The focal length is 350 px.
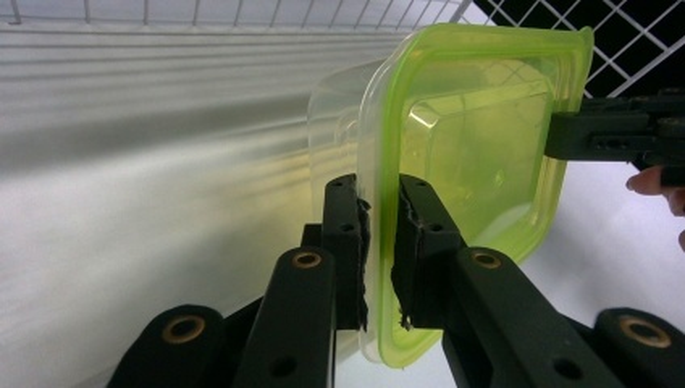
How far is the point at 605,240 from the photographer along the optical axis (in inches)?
11.58

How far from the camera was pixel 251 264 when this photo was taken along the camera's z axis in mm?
141

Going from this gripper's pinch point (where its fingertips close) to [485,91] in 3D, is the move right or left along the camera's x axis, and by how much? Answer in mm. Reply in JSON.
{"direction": "right", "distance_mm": 56}

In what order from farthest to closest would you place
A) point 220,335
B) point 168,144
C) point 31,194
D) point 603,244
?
point 603,244 > point 168,144 > point 31,194 > point 220,335

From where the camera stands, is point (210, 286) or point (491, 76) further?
point (491, 76)

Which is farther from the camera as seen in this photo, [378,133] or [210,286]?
[210,286]

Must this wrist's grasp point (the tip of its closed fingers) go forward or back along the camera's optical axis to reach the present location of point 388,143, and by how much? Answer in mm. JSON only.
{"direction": "back", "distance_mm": 24}

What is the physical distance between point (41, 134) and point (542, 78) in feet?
0.712

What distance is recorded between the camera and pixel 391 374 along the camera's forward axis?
0.506ft

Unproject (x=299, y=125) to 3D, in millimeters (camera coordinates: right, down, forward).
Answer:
(-24, -38, 194)

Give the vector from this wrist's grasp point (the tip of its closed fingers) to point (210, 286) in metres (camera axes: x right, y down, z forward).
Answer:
(-0.058, 0.027, 0.016)

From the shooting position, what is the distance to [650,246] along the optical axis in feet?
1.057

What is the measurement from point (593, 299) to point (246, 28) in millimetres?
297

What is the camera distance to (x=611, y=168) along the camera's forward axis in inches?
14.97

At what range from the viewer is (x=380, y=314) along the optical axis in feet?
0.328

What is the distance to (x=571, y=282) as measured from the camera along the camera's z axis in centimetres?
24.4

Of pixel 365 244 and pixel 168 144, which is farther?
pixel 168 144

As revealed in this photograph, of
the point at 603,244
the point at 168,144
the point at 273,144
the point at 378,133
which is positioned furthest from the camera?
the point at 603,244

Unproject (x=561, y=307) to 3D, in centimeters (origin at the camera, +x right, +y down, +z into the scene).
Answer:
(14.1, 7.3, 22.5)

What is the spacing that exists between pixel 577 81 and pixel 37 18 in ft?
0.844

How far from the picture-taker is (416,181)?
10.4 centimetres

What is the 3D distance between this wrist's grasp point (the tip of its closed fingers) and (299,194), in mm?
63

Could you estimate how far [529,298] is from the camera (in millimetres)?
60

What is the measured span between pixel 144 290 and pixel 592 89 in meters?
0.336

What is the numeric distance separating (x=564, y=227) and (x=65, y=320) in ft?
1.027

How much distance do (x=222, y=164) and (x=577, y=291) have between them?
0.808 ft

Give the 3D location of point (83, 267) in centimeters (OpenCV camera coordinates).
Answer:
(-8.6, 2.4, 11.5)
